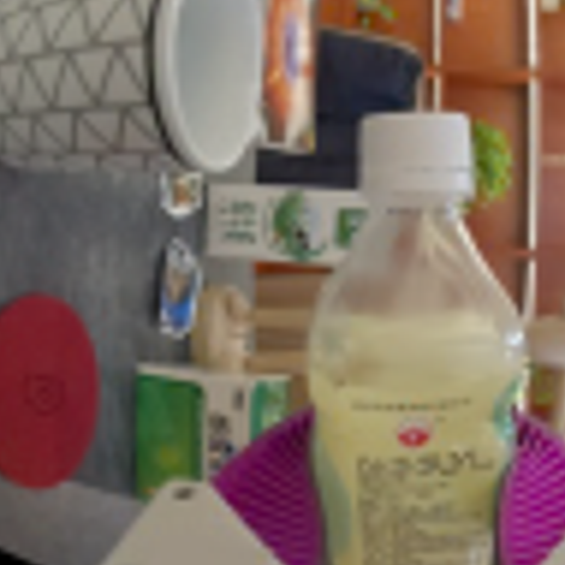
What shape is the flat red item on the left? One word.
Oval
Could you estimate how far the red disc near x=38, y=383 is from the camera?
20.9 centimeters
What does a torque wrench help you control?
It helps you control how tightly a bolt or nut is fastened.
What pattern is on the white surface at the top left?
Dark lines forming triangles
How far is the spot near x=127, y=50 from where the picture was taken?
12.7 centimeters
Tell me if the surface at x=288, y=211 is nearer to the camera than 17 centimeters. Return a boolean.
False
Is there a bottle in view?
Yes, a clear plastic one.
